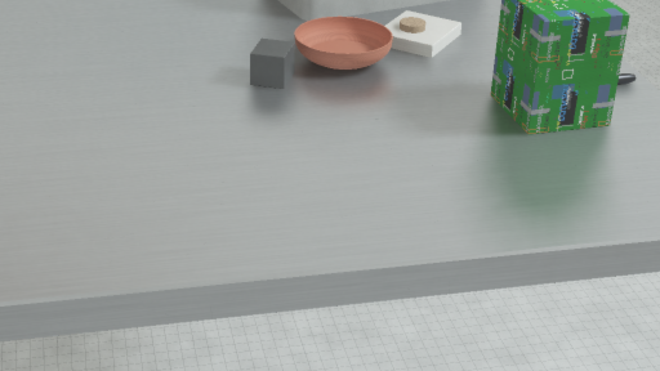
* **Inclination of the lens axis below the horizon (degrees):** 30
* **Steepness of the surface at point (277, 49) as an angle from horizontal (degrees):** 1
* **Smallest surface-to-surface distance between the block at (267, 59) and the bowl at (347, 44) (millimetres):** 9
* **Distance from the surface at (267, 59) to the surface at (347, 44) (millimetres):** 111
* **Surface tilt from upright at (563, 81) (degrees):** 0
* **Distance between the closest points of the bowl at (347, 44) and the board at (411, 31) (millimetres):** 9
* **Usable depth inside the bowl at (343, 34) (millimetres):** 19
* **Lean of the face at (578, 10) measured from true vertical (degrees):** 89
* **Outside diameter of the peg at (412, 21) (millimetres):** 24
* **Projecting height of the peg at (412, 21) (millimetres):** 7
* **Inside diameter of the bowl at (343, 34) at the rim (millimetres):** 85
